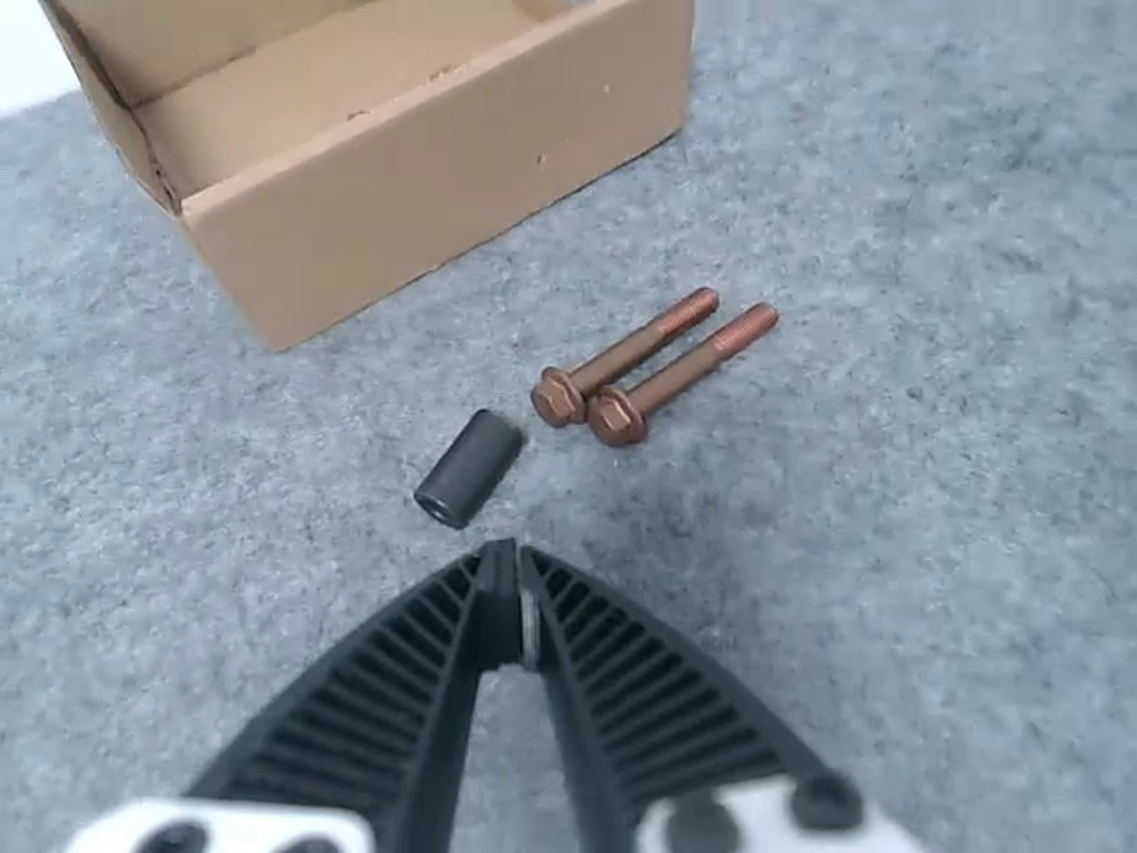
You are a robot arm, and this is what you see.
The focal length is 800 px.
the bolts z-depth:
25.4 cm
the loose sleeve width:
1.7 cm
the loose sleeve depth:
23.5 cm
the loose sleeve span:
3.7 cm
